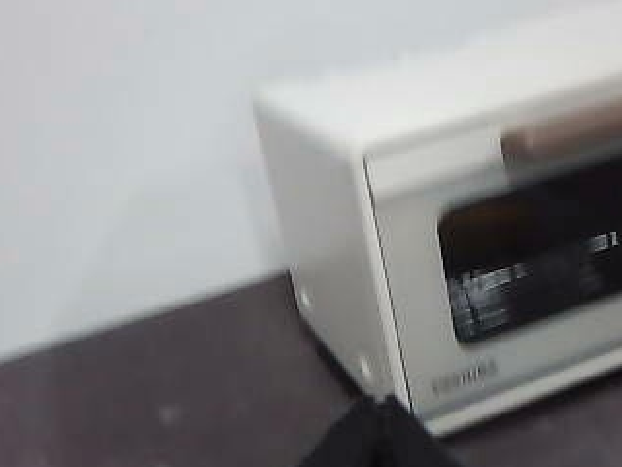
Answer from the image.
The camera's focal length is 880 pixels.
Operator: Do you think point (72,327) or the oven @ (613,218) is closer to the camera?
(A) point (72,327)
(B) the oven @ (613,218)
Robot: (B)
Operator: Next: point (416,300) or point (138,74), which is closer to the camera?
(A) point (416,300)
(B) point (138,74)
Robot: (A)
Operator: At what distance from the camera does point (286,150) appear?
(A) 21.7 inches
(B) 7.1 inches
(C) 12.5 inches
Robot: (A)
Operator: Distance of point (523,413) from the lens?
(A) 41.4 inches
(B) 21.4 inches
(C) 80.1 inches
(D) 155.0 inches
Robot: (B)
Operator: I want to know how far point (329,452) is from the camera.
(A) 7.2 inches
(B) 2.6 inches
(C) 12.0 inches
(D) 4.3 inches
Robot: (D)
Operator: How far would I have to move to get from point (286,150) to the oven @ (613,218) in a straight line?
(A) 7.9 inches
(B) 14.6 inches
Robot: (A)
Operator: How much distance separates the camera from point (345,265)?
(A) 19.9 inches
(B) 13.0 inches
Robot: (A)
